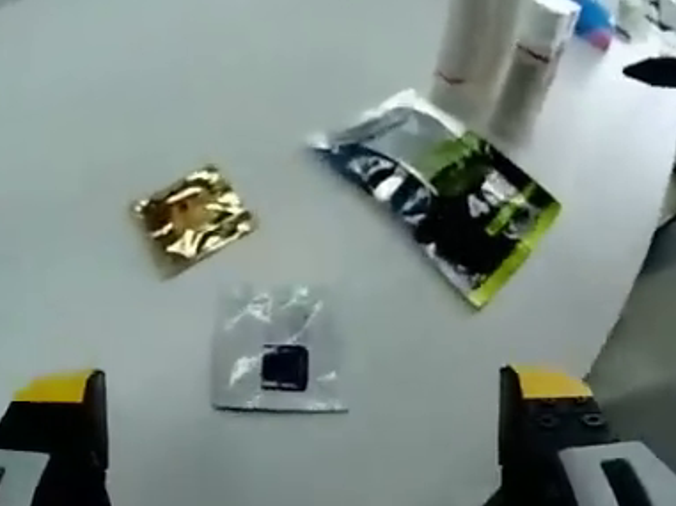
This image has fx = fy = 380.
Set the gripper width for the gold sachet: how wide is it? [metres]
About 0.060 metres.
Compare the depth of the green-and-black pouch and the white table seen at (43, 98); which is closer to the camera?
The green-and-black pouch.
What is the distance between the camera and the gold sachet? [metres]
About 0.224 metres.
